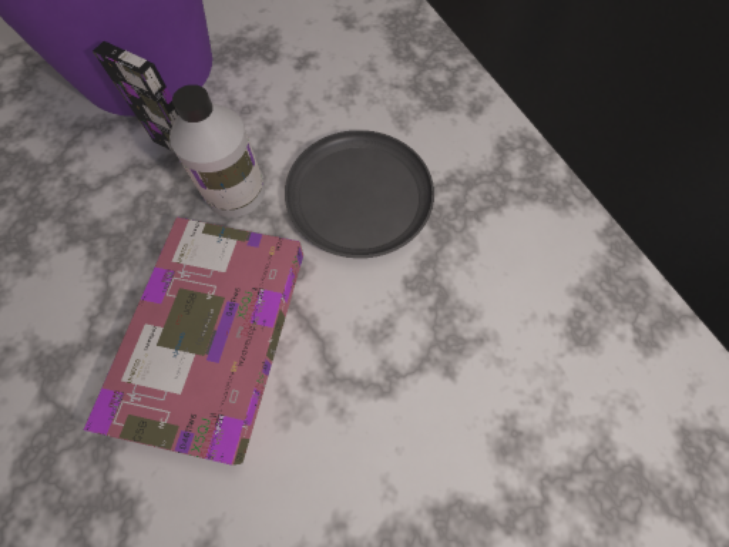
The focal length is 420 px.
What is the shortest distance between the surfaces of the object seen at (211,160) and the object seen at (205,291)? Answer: 1.1 inches
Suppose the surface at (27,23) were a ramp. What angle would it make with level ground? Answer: 84°
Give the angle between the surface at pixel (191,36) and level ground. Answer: 82°
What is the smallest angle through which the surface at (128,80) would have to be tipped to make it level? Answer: 90°
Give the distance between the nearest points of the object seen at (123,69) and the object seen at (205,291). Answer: 3.7 inches
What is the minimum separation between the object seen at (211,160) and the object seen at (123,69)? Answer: 1.3 inches
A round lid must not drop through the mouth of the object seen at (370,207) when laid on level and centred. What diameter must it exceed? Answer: 6.4 inches
